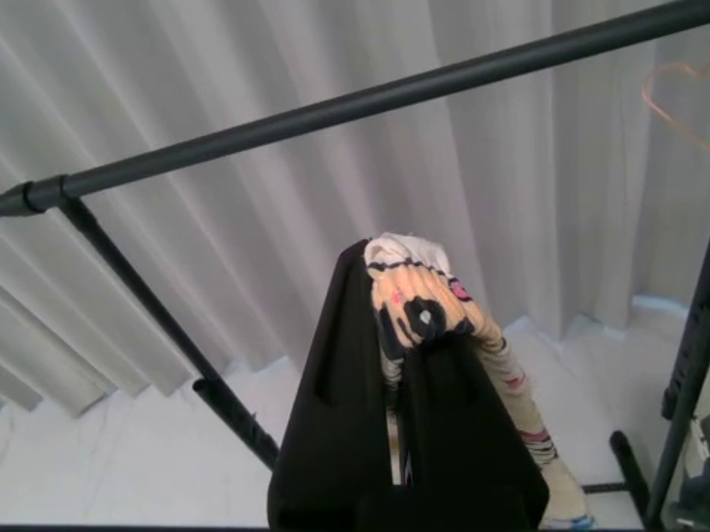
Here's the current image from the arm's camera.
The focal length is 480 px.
Am I right that the surface at (28, 238) is closer to the camera than the surface at (345, 145), or not? Reply YES or NO.
=> NO
Estimate the true distance between the surface at (401, 161) and the surface at (70, 345). Answer in a sentence.
=> My estimate is 50.0 in.
Please compute the straight-line distance between the surface at (173, 93) and the surface at (664, 478). Tell me briefly.
=> Roughly 49.0 in in a straight line.
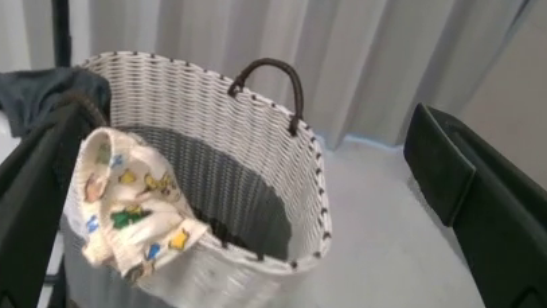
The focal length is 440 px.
Estimate the true distance between the surface at (410, 266) and the surface at (155, 35). Answer in a sentence.
=> My estimate is 35.0 in.
Please compute the straight-line distance between the surface at (258, 38) and the surface at (217, 221). Tell me briefly.
=> Roughly 25.2 in in a straight line.
